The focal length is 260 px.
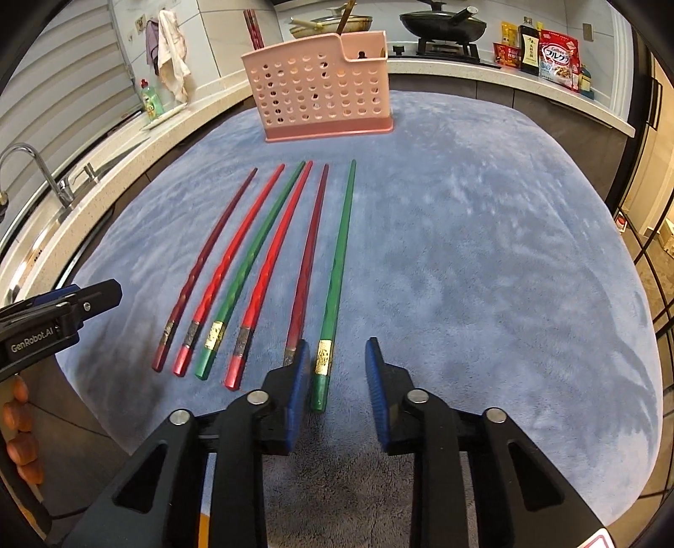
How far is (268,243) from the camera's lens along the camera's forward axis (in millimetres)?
202

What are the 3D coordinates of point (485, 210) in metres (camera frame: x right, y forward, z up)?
(0.124, 0.191, 0.062)

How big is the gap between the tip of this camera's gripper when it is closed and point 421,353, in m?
0.044

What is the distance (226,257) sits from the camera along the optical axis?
194 mm

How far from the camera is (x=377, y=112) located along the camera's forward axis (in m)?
0.283

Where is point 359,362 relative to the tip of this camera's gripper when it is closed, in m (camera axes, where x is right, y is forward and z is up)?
(0.010, 0.007, -0.006)

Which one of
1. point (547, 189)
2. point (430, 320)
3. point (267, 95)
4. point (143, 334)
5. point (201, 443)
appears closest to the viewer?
point (201, 443)

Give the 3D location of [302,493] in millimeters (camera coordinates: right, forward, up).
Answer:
(-18, 96, -103)

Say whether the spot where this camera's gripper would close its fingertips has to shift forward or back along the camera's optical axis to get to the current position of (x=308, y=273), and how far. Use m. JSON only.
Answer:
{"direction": "forward", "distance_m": 0.046}

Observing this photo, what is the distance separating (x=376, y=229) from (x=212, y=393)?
0.160 metres

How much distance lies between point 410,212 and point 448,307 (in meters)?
0.089

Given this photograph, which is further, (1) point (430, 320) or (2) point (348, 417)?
(1) point (430, 320)

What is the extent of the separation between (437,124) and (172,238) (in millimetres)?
377

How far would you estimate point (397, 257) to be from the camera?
0.573ft

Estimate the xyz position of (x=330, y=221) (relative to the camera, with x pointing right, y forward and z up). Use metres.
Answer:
(-0.006, 0.206, 0.050)

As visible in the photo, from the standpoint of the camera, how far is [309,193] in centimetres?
23.4

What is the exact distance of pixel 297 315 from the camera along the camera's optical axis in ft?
0.507

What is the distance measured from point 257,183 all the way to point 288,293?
0.159 metres

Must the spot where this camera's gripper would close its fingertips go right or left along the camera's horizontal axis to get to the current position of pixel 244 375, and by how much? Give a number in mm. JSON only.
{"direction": "left", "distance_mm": 56}

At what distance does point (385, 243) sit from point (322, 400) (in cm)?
11.5

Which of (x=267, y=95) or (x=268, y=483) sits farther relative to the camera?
(x=267, y=95)

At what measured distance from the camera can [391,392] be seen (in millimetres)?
81

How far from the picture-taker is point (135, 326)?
172 millimetres

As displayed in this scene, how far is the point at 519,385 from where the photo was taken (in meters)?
0.111

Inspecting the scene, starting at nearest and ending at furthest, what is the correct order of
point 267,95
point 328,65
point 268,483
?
point 268,483, point 328,65, point 267,95

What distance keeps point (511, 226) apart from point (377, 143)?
0.188 m

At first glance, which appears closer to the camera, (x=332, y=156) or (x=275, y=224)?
(x=275, y=224)
